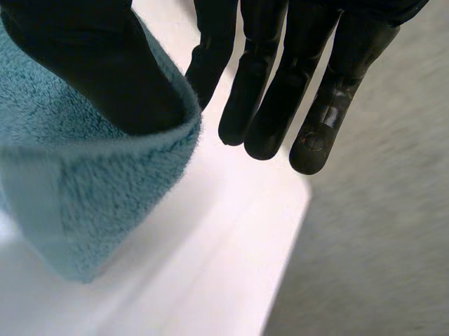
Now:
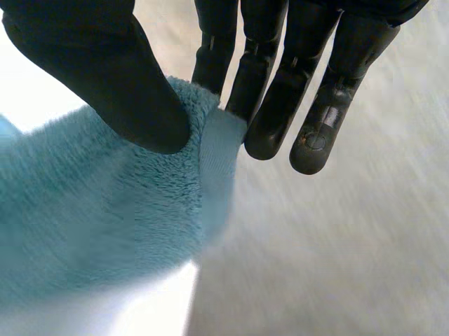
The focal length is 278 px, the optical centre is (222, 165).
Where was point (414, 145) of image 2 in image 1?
out of view
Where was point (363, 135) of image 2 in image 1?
out of view
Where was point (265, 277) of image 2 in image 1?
[331, 298]
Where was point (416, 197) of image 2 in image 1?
out of view
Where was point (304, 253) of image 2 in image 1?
[373, 290]
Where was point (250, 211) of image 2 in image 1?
[330, 240]
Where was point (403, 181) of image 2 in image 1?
out of view
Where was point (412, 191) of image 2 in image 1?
out of view
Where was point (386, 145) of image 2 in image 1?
out of view
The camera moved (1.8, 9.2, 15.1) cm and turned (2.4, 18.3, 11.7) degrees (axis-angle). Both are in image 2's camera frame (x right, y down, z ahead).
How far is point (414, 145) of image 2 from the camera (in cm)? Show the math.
Same point in image 1: out of view, so can't triangulate
Depth by eye ≈ 58.2 cm
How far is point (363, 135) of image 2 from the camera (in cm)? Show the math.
Same point in image 1: out of view, so can't triangulate
Depth by eye ≈ 59.0 cm
